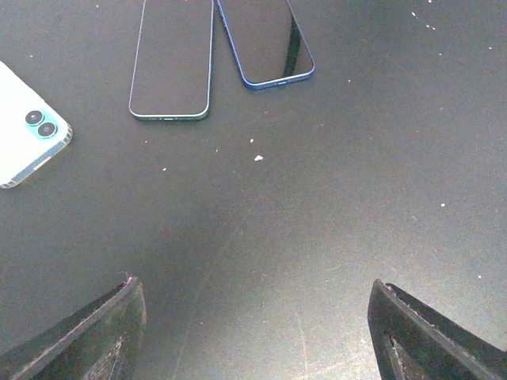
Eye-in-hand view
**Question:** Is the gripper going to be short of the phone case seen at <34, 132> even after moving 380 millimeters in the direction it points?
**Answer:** no

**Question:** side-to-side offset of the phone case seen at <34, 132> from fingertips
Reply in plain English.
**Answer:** In the left-right direction, the phone case seen at <34, 132> is displaced from the claw by 0.188 meters to the left.

